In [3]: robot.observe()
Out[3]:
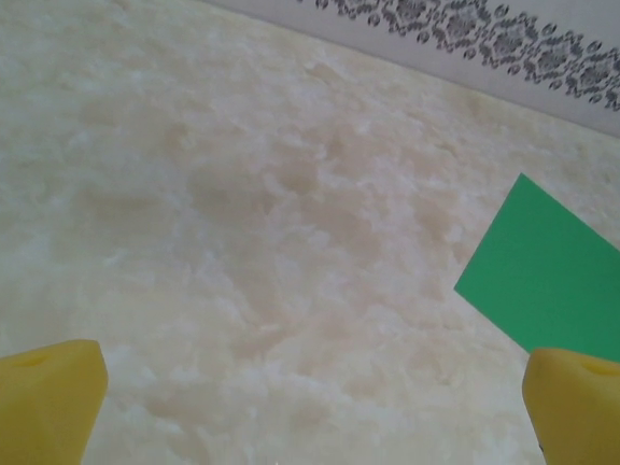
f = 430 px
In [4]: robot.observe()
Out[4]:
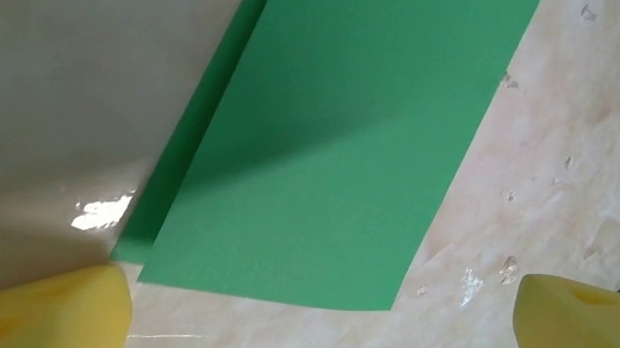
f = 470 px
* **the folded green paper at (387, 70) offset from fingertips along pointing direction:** 0.050m
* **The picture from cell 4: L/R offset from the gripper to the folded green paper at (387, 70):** 0.017m right
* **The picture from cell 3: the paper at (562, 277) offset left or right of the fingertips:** 0.240m right
